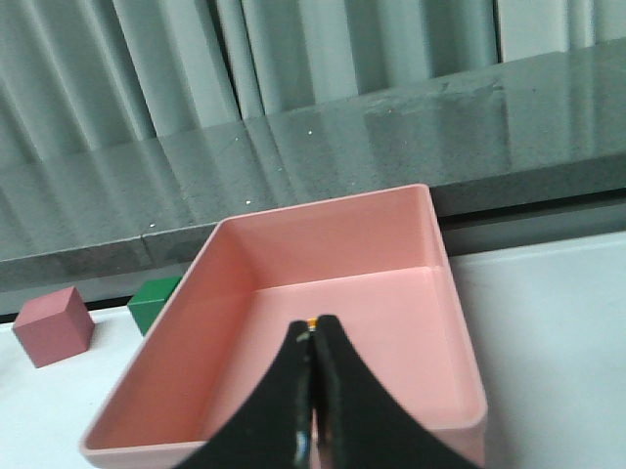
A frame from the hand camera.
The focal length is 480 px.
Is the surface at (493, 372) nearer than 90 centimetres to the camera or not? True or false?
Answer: True.
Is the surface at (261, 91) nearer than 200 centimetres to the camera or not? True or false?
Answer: True.
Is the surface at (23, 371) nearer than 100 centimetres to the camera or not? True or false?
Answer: True.
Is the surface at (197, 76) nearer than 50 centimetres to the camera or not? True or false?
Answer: False.
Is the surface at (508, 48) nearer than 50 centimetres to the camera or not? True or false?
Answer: False.
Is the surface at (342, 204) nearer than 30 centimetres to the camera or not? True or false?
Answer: False.
